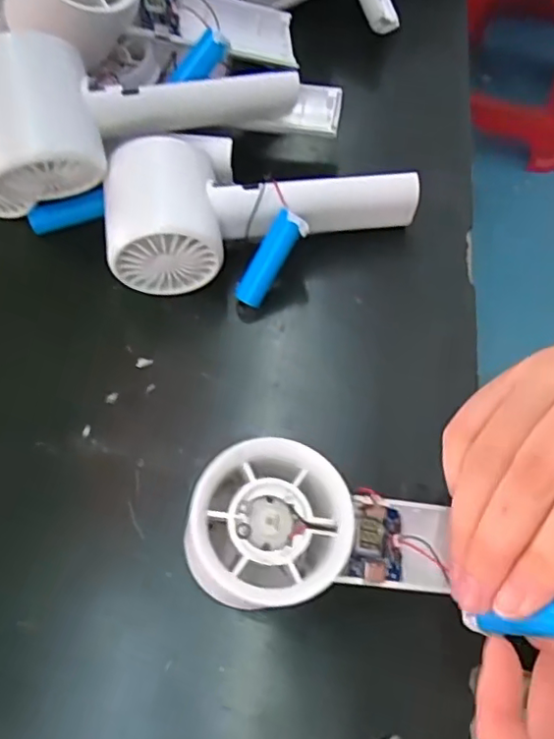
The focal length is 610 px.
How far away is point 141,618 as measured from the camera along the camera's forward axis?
255 mm

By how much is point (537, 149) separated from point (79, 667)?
1.354 metres

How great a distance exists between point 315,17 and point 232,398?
0.279 meters

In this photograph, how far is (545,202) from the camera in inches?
56.75

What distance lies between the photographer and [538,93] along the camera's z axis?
5.155ft

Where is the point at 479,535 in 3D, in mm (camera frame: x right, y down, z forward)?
(65, 53, 195)

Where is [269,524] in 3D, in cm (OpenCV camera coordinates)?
(-0.3, 5.6, 22.0)

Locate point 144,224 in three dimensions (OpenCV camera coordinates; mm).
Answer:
(-61, -67, 281)

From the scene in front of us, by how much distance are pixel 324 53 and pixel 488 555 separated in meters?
0.366

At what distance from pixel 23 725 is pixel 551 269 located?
5.057ft

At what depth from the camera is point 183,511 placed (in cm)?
27.3

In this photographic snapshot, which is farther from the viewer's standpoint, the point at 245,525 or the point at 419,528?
the point at 419,528

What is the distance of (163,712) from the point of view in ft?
0.788

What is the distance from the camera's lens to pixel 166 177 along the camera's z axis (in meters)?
0.292

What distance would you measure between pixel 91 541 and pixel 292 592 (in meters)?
0.107

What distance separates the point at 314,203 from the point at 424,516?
0.533 feet

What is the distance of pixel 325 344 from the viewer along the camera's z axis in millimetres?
309

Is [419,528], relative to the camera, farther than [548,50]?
No

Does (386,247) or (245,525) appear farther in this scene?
(386,247)

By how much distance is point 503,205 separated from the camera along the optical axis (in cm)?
142.4

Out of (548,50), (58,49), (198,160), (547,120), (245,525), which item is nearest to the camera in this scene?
(245,525)

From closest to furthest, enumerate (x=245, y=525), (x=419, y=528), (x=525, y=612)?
(x=525, y=612) → (x=245, y=525) → (x=419, y=528)

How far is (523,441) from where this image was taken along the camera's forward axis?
7.71 inches
